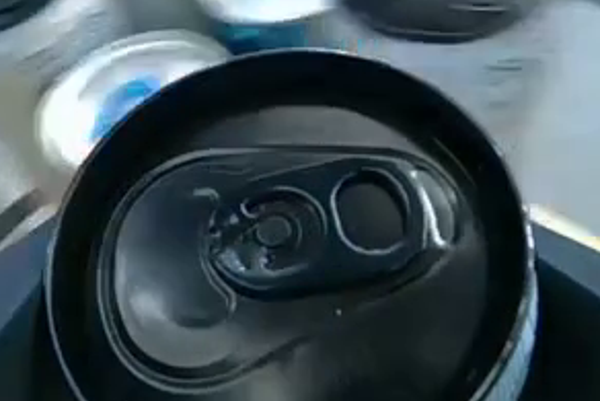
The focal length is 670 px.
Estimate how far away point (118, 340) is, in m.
0.075
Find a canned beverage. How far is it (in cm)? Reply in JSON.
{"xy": [292, 284], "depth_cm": 7.4}
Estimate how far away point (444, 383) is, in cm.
6.9
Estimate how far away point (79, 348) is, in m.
0.077
